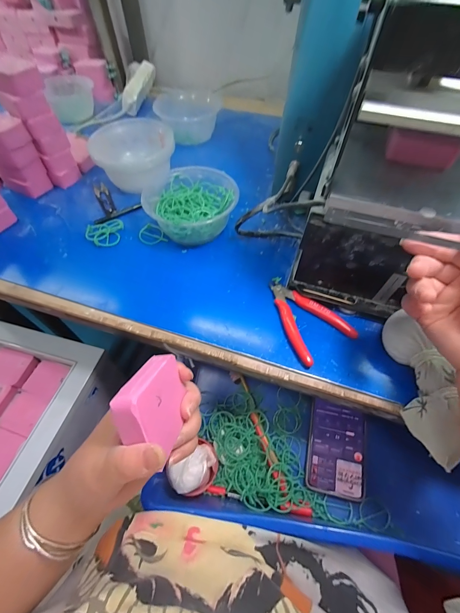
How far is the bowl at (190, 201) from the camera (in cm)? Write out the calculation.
Edge pixels: (141, 201), (238, 201)
Actual size ≈ 14.7 cm
Size in pixels = 238 - 141 = 97 px
Focal length ≈ 270 px
Distance from the camera = focal length * actual size / size in pixels = 270 * 14.7 / 97 = 40.9 cm
